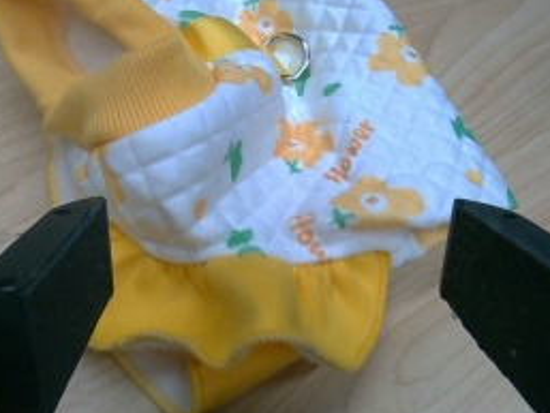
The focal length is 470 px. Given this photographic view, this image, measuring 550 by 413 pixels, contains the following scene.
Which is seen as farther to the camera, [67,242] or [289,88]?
[289,88]

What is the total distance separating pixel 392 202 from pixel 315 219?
0.025 metres

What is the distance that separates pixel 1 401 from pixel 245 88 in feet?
0.365

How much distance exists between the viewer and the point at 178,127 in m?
0.128

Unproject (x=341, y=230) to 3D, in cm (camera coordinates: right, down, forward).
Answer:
(2.0, 0.7, 14.9)

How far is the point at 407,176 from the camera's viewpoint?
0.525 ft

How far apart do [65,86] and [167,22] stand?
46 mm

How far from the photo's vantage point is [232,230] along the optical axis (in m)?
0.141

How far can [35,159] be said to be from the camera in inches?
6.75

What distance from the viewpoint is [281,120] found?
180 millimetres

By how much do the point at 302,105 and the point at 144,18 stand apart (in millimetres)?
73

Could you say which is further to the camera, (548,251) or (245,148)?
(245,148)

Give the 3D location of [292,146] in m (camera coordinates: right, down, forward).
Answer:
(0.006, -0.023, 0.181)

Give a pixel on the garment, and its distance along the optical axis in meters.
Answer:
(262, 144), 0.165 meters

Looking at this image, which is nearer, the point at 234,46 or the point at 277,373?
the point at 277,373

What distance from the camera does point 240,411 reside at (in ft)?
0.459

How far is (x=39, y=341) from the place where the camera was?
65 millimetres

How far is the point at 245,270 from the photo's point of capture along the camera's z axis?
0.122m
